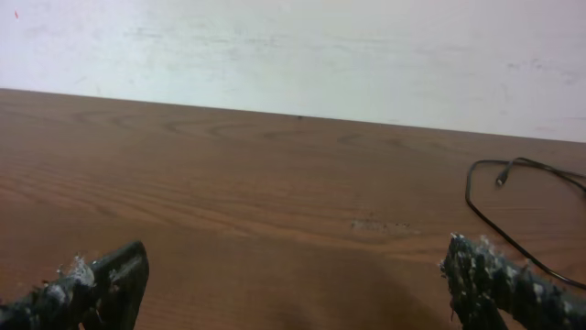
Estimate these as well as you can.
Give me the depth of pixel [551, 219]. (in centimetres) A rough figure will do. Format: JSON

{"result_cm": 37}

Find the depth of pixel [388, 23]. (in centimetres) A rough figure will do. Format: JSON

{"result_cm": 51}

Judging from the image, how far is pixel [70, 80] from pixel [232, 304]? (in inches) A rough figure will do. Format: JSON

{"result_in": 27}

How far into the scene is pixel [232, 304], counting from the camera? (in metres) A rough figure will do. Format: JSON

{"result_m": 0.26}

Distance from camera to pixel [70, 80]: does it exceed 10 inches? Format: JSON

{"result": true}

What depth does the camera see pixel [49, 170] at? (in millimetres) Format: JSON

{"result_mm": 433}

